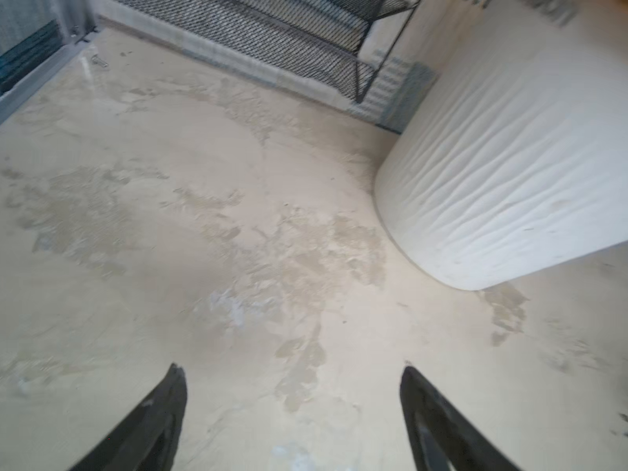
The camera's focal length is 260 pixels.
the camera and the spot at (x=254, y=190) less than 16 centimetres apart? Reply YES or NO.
NO
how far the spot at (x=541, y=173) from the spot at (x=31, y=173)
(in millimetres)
432 millimetres
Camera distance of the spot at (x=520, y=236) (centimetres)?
25.4 centimetres
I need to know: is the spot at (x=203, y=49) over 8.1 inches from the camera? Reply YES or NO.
YES
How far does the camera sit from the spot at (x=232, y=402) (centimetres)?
20.2 centimetres
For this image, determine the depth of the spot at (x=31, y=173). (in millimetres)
220 millimetres
